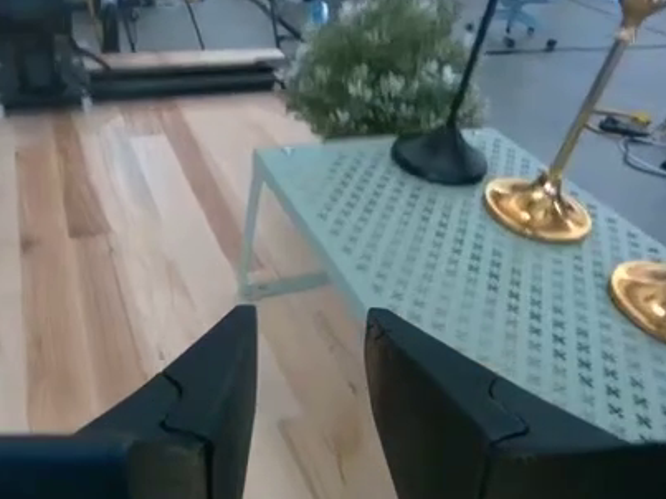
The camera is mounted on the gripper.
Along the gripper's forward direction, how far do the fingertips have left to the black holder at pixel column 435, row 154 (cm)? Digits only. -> 26.8
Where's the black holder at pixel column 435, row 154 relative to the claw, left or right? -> right
